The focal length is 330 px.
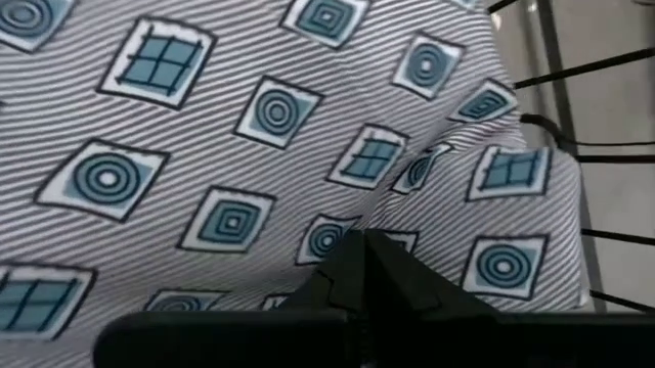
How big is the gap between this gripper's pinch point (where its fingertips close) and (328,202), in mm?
20

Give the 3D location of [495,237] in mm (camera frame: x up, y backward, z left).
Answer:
(-15, -90, -46)

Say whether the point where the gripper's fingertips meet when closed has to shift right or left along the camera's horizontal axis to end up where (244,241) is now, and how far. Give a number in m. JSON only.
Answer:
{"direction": "left", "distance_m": 0.035}

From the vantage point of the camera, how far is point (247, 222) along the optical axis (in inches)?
3.62

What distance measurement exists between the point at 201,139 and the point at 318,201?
0.121 ft

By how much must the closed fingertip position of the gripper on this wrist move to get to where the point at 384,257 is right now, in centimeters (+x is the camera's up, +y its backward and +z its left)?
(0.1, 2.8, -0.3)

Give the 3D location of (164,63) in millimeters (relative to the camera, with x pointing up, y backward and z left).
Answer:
(31, -84, 42)

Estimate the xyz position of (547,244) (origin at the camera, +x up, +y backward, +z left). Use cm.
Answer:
(-1.6, -8.7, -5.8)

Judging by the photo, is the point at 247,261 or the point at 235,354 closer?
the point at 235,354

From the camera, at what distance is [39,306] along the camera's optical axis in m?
0.08

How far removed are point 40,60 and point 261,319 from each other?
89mm

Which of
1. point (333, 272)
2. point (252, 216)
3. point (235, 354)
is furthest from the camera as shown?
point (252, 216)

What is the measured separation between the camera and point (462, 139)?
103 mm

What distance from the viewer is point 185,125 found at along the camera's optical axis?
8.5 centimetres

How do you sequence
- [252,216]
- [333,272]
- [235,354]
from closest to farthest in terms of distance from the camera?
1. [235,354]
2. [333,272]
3. [252,216]

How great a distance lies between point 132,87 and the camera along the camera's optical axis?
0.271ft

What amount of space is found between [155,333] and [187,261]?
0.06 meters

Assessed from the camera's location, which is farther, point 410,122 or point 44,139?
point 410,122

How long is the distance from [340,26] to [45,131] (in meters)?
0.08

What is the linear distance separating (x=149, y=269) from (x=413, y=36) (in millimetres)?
101

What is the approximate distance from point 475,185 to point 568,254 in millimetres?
29

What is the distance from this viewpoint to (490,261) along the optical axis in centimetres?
9.0

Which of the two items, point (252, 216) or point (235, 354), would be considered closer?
point (235, 354)

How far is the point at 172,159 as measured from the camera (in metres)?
0.09

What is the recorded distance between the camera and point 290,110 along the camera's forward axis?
0.09m

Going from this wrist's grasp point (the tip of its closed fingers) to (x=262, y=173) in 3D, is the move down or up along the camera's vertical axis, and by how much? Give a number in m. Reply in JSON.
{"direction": "up", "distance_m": 0.022}

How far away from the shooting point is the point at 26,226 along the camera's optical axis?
0.08 meters
